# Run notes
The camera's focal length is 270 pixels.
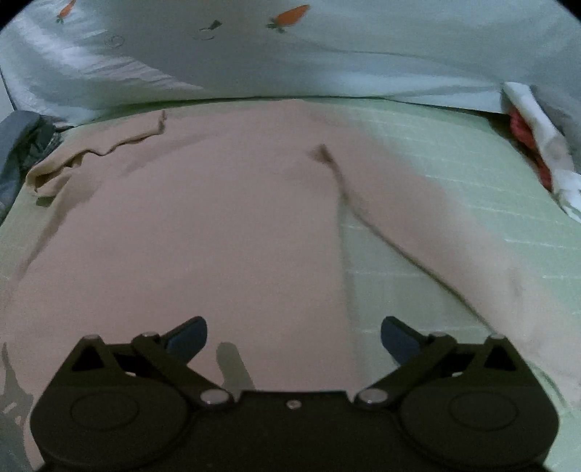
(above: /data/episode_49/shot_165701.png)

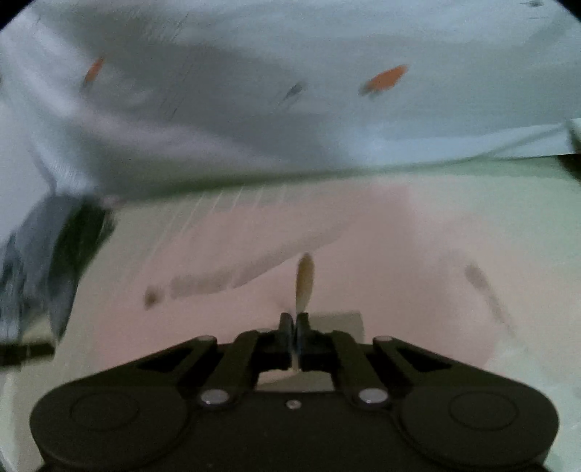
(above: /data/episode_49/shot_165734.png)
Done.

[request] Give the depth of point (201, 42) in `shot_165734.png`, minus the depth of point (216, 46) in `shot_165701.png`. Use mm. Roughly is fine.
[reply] -63mm
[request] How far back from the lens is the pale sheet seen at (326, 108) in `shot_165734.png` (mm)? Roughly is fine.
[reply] 339mm
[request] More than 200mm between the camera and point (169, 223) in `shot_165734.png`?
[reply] yes
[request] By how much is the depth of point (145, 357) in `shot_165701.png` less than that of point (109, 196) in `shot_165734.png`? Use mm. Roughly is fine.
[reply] 465mm
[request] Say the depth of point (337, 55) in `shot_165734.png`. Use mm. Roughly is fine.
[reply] 271mm
